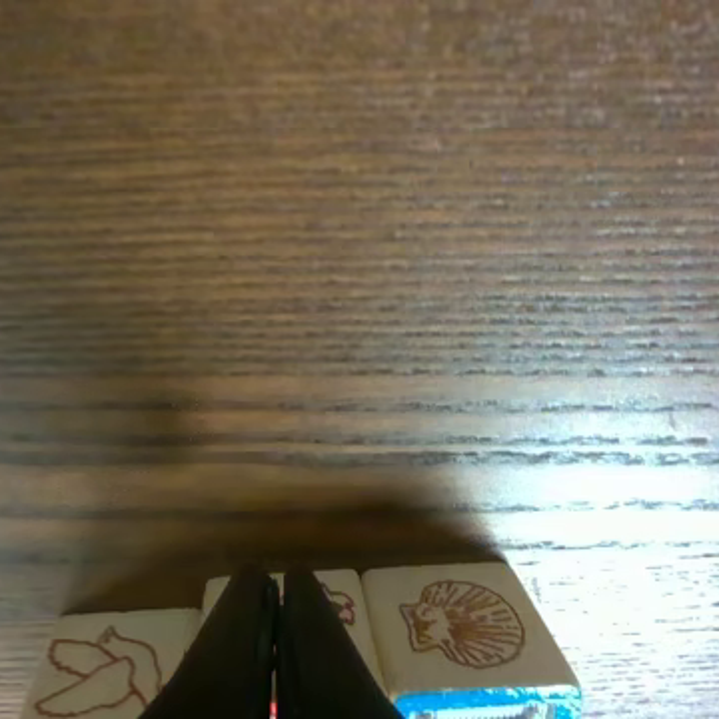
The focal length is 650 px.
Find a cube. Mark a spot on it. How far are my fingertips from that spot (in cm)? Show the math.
Where the fingertips would meet: pixel (270, 595), depth ≈ 9.5 cm
Cube: pixel (470, 656), depth ≈ 10.7 cm
Ahead = object depth - fingertip depth = 10.7 - 9.5 = 1.2 cm
Right of the fingertips ≈ 3.3 cm
Down from the fingertips ≈ 1.5 cm
Straight-line distance = √(ahead² + right² + down²) = √(1.2² + 3.3² + 1.5²) = 3.8 cm
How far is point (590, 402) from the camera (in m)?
0.117
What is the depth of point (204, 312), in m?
0.109
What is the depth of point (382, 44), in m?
0.097
